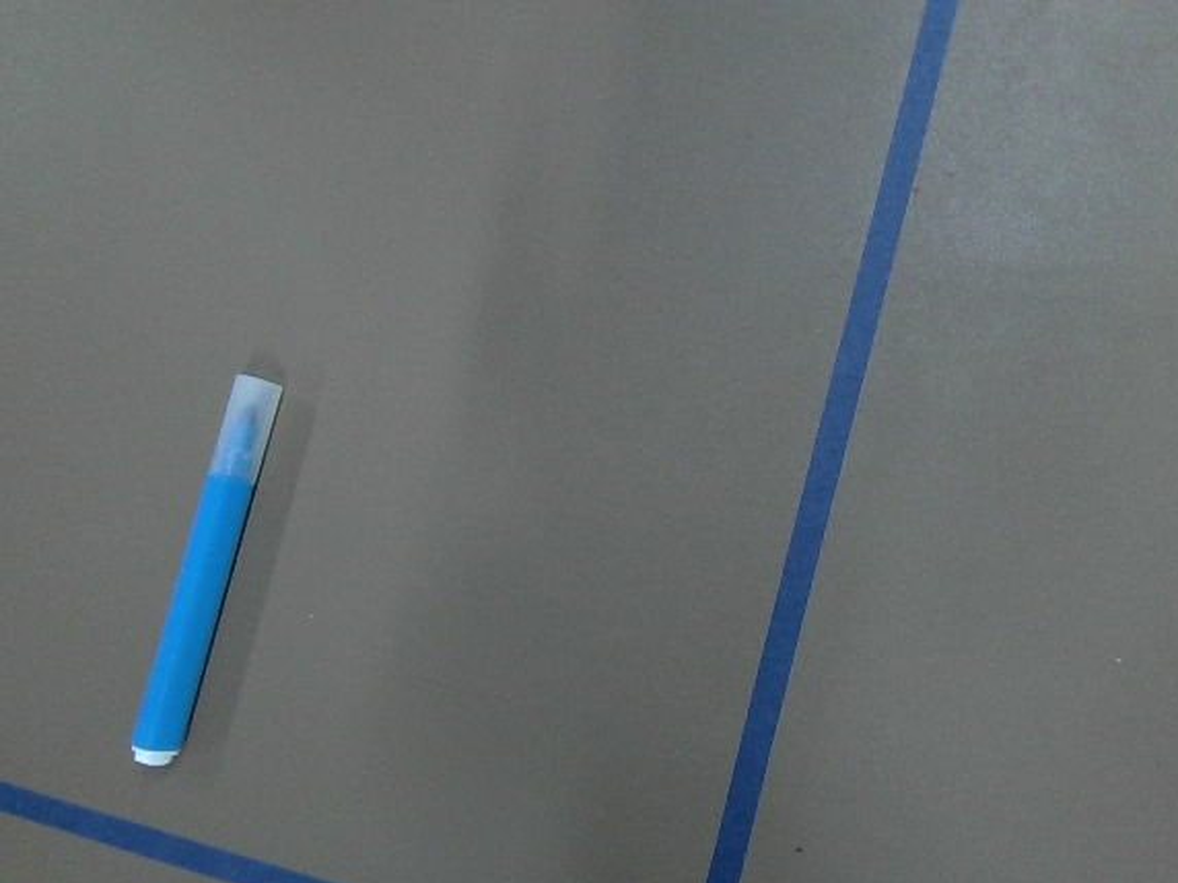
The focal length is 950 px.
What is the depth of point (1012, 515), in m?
0.30
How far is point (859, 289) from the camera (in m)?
0.31
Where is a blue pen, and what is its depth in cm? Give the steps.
Position in the image: (254, 400)
Edges: (151, 764), (259, 379)
Span in pixels = √((259 - 151)² + (764 - 379)²) = 400 px
Real span ≈ 13.2 cm
Distance from the camera = focal length × real span / span in pixels = 950 × 13.2 / 400 = 31.4 cm
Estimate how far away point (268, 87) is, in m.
0.34
